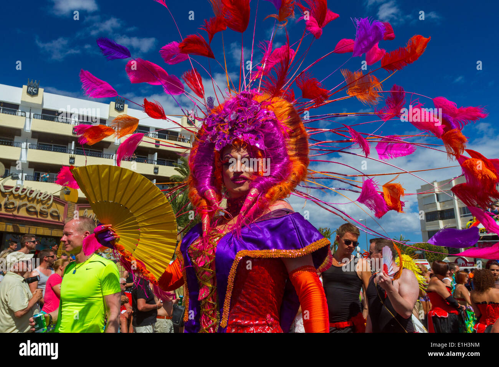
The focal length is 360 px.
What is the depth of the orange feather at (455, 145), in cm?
205.3
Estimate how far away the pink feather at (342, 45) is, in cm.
239.3
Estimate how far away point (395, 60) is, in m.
2.141
